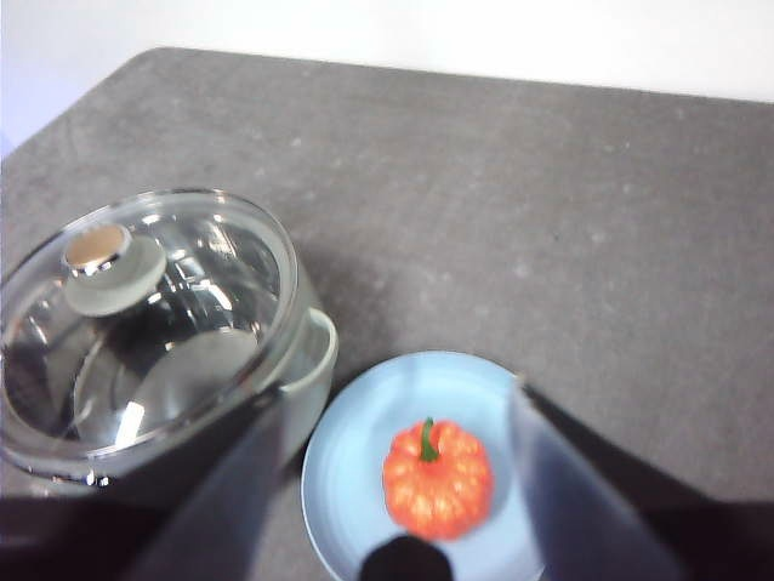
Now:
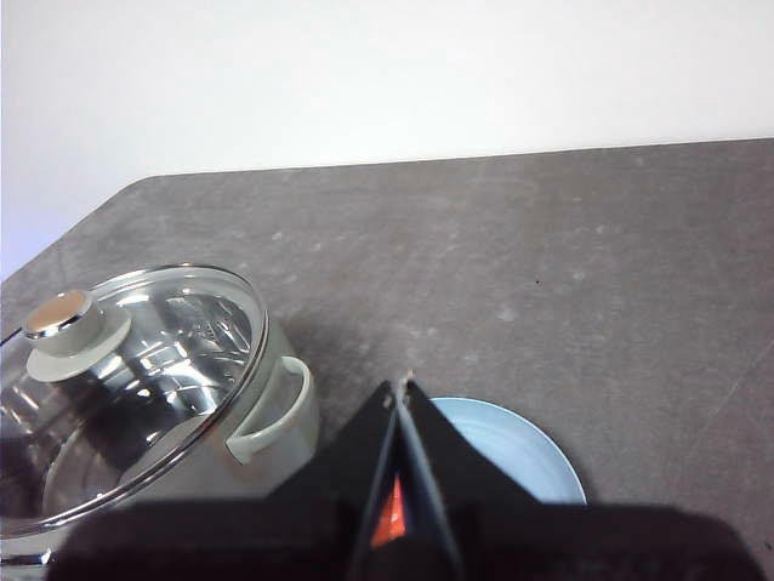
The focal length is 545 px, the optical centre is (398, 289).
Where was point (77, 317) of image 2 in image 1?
[116, 256]
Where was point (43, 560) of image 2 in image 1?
[87, 481]
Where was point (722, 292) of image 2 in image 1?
[733, 278]
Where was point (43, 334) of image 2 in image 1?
[83, 270]
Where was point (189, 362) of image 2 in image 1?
[213, 281]
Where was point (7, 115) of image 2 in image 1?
out of view
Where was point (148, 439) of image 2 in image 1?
[167, 348]
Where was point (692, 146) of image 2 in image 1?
[737, 104]
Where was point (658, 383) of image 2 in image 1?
[654, 363]
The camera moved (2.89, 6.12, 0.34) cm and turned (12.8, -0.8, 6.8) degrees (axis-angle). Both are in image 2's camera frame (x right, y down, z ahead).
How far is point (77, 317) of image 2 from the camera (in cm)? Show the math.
Match in image 1: (116, 256)
Lens distortion: small
Without the rotation = (116, 256) rotated by (-12.8, 0.8, -6.8) degrees = (126, 412)
Disparity in y = 412 - 317 = 95 px
Pixels from centre = 412 - 289 = 123 px
Depth = (focal length × move down - pixels from centre × move ahead) / disparity = (545 × 6.12 - 123 × 0.34) / 95 = (3335.4 - 41.82) / 95 = 3293.58 / 95 = 34.7 cm
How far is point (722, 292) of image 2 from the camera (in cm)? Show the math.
Match in image 1: (733, 278)
Lens distortion: small
Without the rotation = (733, 278) rotated by (-12.8, 0.8, -6.8) degrees = (751, 360)
Disparity in y = 360 - 292 = 68 px
Pixels from centre = 360 - 289 = 71 px
Depth = (focal length × move down - pixels from centre × move ahead) / disparity = (545 × 6.12 - 71 × 0.34) / 68 = (3335.4 - 24.14) / 68 = 3311.26 / 68 = 48.7 cm
